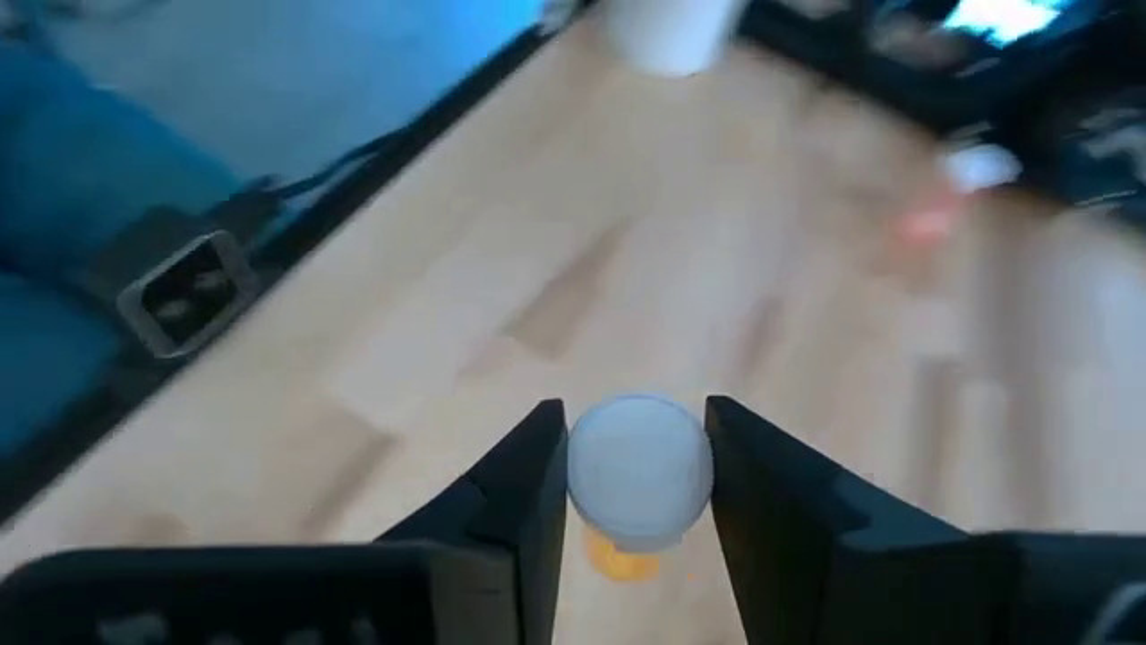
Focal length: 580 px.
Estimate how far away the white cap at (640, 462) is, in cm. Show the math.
Real size ≈ 2.6 cm
Opposite edges: (640, 395), (640, 552)
Apparent size = 552 − 395 = 157 px
Distance from the camera = focal length × real size / apparent size = 580 × 2.6 / 157 = 9.6 cm
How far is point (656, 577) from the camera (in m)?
0.237
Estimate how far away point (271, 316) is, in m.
0.263
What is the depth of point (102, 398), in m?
0.226
